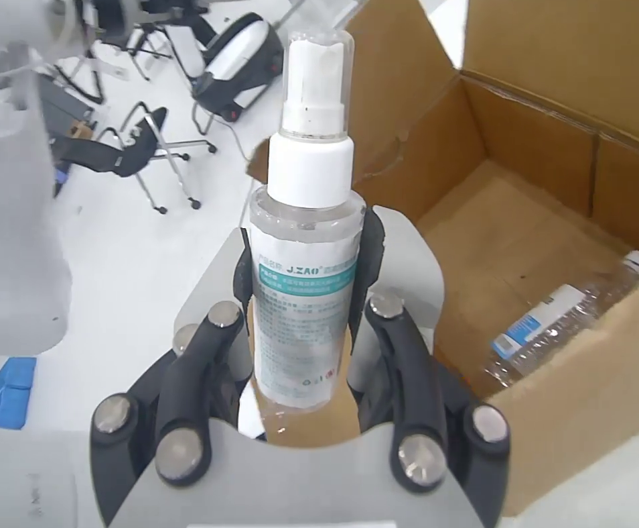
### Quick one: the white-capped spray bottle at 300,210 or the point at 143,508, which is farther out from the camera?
the white-capped spray bottle at 300,210

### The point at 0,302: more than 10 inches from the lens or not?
yes

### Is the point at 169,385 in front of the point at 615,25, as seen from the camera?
yes

